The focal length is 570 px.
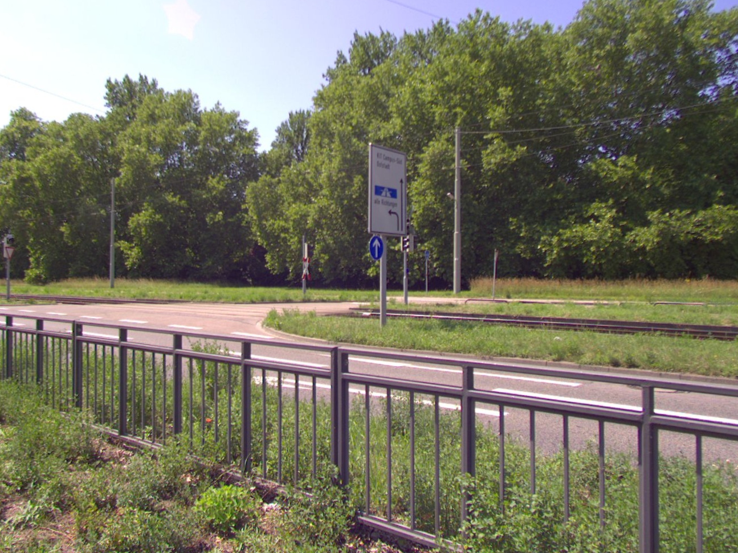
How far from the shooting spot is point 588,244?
3928 centimetres

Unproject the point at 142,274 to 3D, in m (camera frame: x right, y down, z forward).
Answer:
(-25.21, -0.23, 60.76)

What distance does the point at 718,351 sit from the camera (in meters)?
10.2

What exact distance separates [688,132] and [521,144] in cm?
1191

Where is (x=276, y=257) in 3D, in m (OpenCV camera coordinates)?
(-9.22, -1.86, 55.67)

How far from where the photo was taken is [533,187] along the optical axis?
143ft

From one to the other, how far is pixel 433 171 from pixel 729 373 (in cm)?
3486

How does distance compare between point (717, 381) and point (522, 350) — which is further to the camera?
point (522, 350)

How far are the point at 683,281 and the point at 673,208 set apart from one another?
196 inches

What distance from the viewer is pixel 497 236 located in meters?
43.0

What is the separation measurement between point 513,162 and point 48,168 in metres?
51.8

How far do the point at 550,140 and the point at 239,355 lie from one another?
39304 millimetres

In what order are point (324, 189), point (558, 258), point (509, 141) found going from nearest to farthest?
point (558, 258)
point (509, 141)
point (324, 189)

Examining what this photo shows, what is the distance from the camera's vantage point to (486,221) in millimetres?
44838

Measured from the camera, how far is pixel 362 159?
48.6 metres

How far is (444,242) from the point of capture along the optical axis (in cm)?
4435

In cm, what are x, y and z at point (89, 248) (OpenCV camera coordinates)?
(-3221, -314, 6221)

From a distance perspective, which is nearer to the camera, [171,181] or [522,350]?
[522,350]

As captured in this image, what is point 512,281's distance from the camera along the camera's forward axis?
37.0 metres

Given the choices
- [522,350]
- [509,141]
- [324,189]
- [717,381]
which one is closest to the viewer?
[717,381]

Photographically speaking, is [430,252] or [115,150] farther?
[115,150]

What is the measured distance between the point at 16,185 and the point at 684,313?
66714mm

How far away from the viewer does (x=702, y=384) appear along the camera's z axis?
9.28 m
